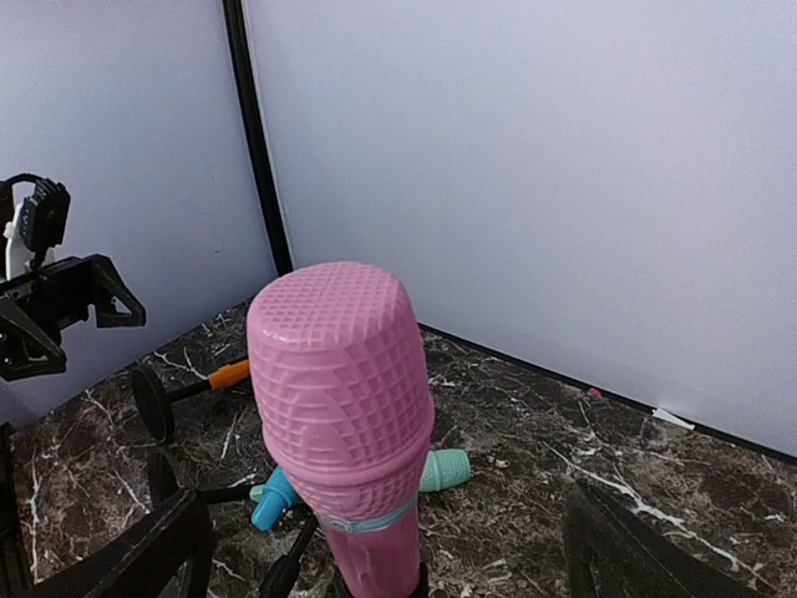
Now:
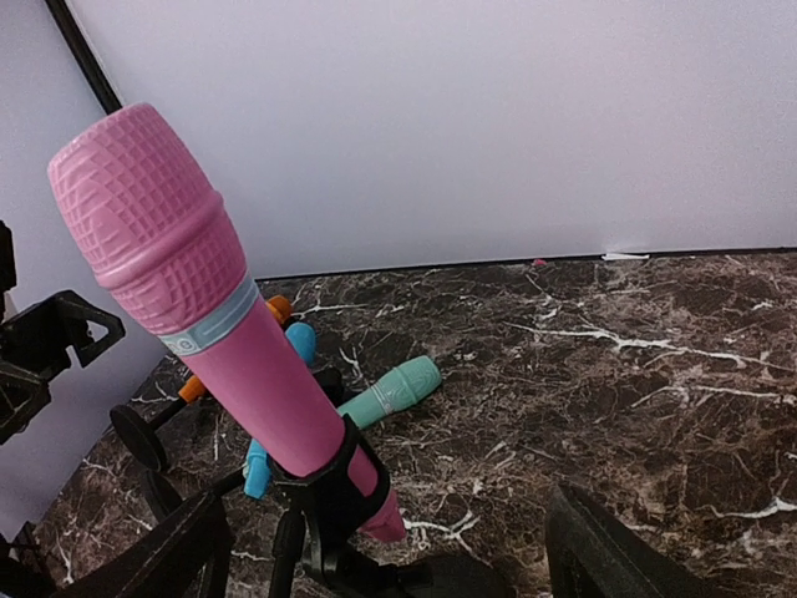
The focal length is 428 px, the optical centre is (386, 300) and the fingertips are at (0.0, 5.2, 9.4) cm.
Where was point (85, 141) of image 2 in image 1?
[332, 344]
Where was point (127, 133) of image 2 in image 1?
[386, 350]
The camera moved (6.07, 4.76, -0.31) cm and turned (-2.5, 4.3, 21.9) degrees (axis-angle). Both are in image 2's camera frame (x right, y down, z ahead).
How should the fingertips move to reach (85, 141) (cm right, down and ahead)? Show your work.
Match in image 1: (332, 344)
Lens distortion: too large to triangulate
Estimated depth ≈ 8.1 cm
Right of the camera ≈ -7.3 cm
Down from the camera ≈ -3.8 cm
Offset = (right, down, depth) − fingertips = (-7.3, -3.8, 8.1) − (0.0, 5.2, 9.4) = (-7.3, -9.0, -1.3) cm
Would closing now pinch that exact spot? no
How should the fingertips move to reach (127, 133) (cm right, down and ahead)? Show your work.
Match in image 1: (386, 350)
Lens distortion: too large to triangulate
Estimated depth ≈ 8.7 cm
Right of the camera ≈ -6.4 cm
Down from the camera ≈ -4.1 cm
Offset = (right, down, depth) − fingertips = (-6.4, -4.1, 8.7) − (0.0, 5.2, 9.4) = (-6.4, -9.3, -0.7) cm
Would closing now pinch that exact spot? no
